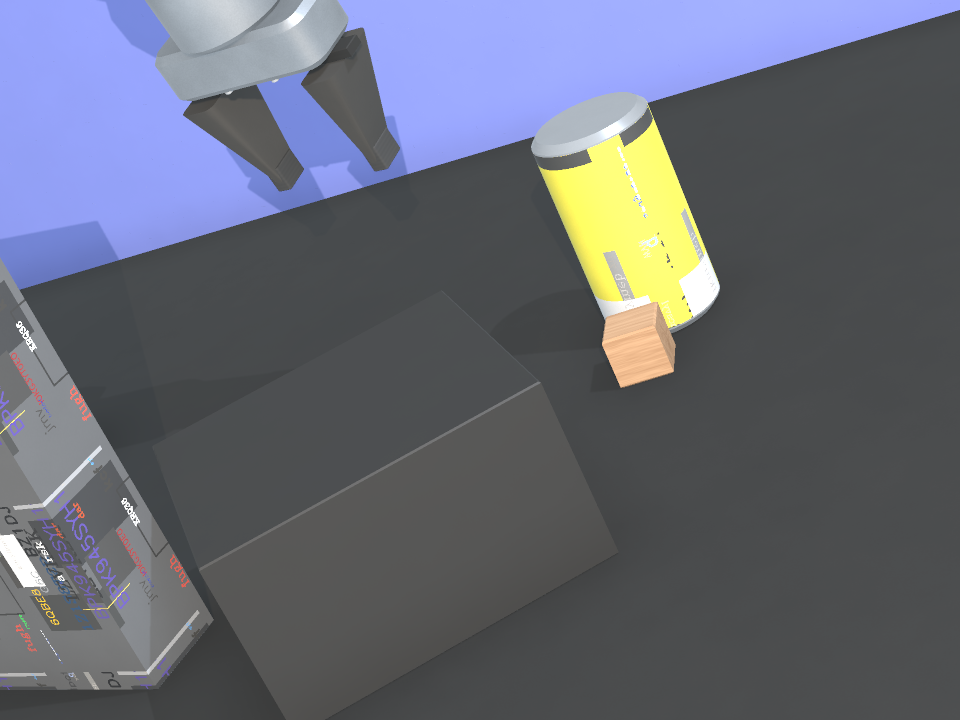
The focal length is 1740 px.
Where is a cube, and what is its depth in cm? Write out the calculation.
Position in the image: (639, 344)
Edge pixels: (627, 310), (650, 379)
Apparent span = √((650 - 627)² + (379 - 310)²) = 73 px
Physical span ≈ 3.9 cm
Distance from the camera = focal length × physical span / apparent span = 1740 × 3.9 / 73 = 93.0 cm
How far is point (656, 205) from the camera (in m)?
0.916
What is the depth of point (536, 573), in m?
0.769
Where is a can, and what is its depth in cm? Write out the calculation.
Position in the image: (625, 209)
Edge pixels: (579, 103), (676, 330)
Apparent span = √((676 - 579)² + (330 - 103)²) = 247 px
Physical span ≈ 13.3 cm
Distance from the camera = focal length × physical span / apparent span = 1740 × 13.3 / 247 = 93.7 cm
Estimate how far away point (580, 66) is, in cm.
128.9
